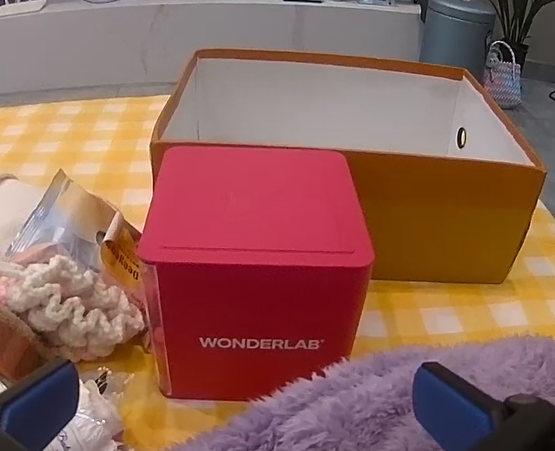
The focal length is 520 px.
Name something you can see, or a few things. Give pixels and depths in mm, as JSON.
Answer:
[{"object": "open orange box", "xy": [435, 218], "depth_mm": 364}, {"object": "red WONDERLAB box", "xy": [262, 274], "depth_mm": 240}]

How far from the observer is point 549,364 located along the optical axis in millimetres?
165

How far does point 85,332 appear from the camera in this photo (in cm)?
27.8

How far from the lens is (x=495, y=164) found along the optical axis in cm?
33.6

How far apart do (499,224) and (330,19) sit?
1503 millimetres

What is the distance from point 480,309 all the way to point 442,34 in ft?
4.673

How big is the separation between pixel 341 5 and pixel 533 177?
4.964ft

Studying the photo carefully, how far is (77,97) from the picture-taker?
1.692 meters

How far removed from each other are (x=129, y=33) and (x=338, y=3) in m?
0.731

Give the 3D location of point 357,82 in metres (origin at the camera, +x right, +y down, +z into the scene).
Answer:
(0.082, -0.144, 0.507)

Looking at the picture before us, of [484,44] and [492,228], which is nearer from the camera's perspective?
[492,228]

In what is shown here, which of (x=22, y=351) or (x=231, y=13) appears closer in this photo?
(x=22, y=351)

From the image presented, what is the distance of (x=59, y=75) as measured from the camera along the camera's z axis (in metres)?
1.703

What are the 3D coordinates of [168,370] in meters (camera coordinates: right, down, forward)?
(-0.061, 0.082, 0.282)

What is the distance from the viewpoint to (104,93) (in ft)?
5.607

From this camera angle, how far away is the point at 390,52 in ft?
5.830

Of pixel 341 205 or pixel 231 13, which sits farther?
pixel 231 13

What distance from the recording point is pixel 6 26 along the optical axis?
1.561m
